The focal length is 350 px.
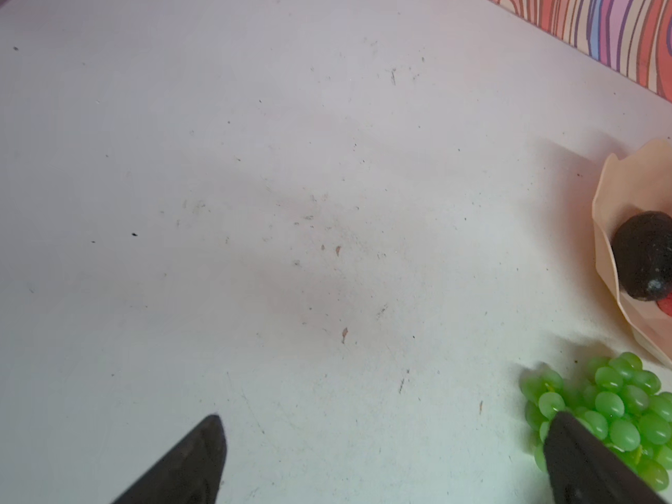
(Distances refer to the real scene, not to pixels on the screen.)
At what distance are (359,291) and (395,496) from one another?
13.5 cm

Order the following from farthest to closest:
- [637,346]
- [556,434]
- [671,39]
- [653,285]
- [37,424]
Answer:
[671,39] > [637,346] > [653,285] > [37,424] > [556,434]

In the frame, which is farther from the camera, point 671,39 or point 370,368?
point 671,39

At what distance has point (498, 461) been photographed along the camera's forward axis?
25.8cm

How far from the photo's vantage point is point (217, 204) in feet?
0.930

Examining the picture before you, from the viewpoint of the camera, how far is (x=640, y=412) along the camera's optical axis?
232 mm

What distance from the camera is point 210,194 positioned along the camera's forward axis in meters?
0.285

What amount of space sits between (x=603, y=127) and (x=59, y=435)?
0.598m

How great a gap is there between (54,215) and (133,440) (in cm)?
14.7

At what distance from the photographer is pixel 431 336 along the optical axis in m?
0.280

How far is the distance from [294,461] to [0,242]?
226 mm

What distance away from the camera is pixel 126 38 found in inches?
12.42

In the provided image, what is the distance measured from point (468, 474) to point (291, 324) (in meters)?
0.166

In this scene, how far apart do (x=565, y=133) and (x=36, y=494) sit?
54.3cm

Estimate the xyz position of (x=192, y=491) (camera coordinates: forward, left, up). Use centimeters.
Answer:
(8.6, 3.1, -5.0)

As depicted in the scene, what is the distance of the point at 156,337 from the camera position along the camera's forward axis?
248 mm

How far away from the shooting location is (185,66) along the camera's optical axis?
0.318 meters

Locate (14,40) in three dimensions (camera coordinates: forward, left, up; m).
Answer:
(0.295, 0.240, 0.151)

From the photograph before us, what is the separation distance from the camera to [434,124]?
1.162 feet

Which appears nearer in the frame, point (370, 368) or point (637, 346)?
point (370, 368)

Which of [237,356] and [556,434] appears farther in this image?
[237,356]

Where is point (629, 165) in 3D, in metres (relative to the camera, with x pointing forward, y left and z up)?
(0.326, -0.312, 0.085)

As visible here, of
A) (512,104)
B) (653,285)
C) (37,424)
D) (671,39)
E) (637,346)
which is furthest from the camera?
(671,39)
